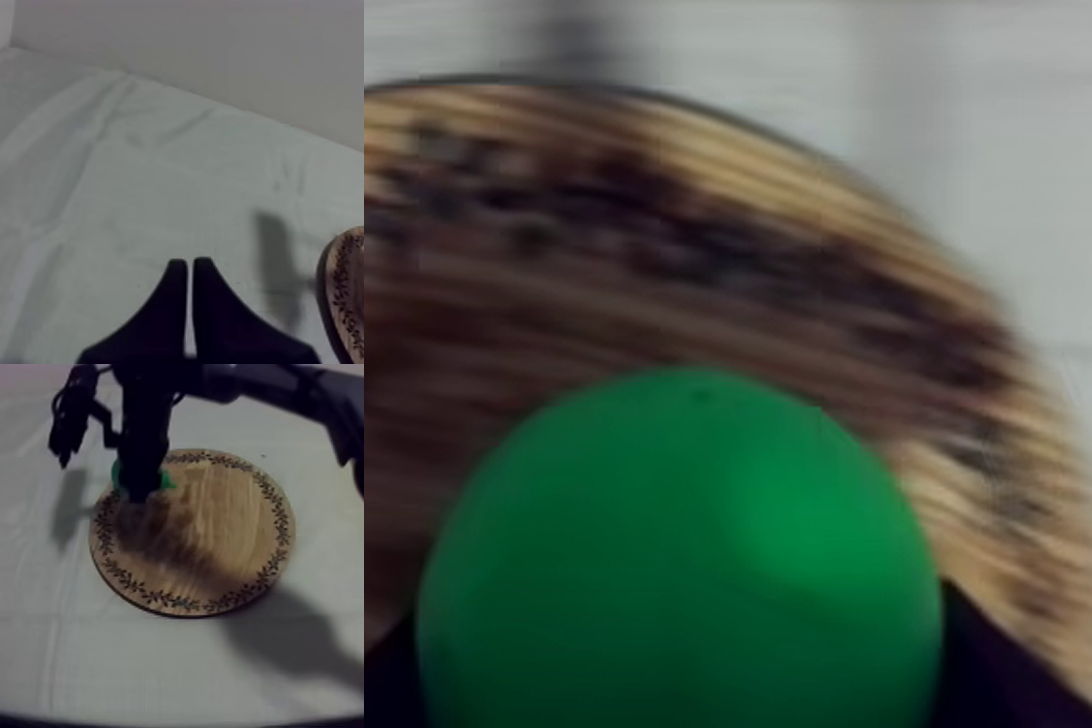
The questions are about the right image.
* **sensor-to-point at (1018, 64) distance:** 0.203 meters
* **range the point at (927, 382) to the point at (1018, 64):** 0.074 meters
* **depth to the point at (451, 192):** 0.175 meters
* **nearest pick (the point at (1072, 447), the point at (372, 473)):** the point at (372, 473)
* **measured depth of the point at (561, 272):** 0.185 meters
* **distance camera to the point at (408, 568):** 0.193 meters
* **lens-to-point at (927, 382) distance:** 0.205 meters
* **the point at (561, 272) to the point at (408, 568) straight line:** 0.070 meters
